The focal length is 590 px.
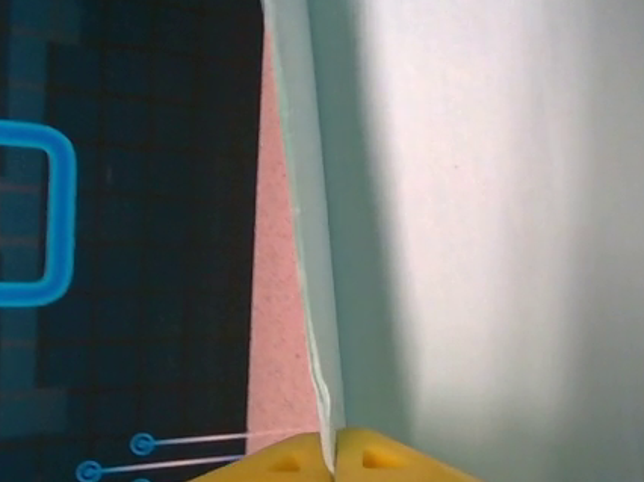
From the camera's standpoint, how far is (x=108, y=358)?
1.482 feet

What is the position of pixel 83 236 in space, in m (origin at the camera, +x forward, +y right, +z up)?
(0.443, -0.179, 0.003)

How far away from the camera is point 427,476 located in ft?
0.25

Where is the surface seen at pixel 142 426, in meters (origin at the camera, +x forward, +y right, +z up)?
(0.463, -0.141, -0.147)

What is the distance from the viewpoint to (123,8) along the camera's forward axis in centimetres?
44.8

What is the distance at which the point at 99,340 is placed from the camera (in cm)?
44.9

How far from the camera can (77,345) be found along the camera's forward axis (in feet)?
1.46

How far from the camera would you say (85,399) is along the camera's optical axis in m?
0.45

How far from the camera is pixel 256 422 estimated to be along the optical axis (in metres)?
0.48

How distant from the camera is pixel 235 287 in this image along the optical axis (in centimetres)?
48.8

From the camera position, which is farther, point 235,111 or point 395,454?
point 235,111

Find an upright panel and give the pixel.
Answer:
(570,221)

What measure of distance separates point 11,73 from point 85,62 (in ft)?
0.17

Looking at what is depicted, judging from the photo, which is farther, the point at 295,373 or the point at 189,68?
the point at 189,68

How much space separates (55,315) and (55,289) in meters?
0.02

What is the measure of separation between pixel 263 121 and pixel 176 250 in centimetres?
12.6

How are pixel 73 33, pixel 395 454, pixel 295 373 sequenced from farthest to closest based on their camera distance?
pixel 73 33 > pixel 295 373 > pixel 395 454

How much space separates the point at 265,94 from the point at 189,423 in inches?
10.89
